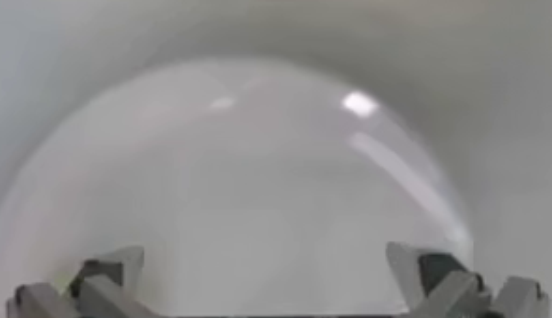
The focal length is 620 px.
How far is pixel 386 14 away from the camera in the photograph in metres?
0.421

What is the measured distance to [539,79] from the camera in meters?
0.440

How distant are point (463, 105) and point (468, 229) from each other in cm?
8.5

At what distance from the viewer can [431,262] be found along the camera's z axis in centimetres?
20.2

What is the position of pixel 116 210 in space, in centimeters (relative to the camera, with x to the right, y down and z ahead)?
(-10.4, 3.3, 39.8)

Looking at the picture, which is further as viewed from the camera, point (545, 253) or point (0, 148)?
point (545, 253)

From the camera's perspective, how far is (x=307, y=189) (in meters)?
0.415

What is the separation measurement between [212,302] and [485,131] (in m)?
0.219

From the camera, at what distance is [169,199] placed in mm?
403

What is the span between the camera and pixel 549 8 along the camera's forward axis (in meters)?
0.438

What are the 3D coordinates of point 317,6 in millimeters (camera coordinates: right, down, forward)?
(27, -103, 414)

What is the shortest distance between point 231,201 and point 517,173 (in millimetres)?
200

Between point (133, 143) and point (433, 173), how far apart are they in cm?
20.2

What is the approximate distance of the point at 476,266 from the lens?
43.8 cm

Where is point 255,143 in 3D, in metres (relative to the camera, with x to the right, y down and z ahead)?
(-0.014, -0.011, 0.407)

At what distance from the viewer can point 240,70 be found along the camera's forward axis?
396 mm

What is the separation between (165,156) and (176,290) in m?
0.088

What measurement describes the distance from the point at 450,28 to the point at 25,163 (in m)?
0.299

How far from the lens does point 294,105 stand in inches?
15.88
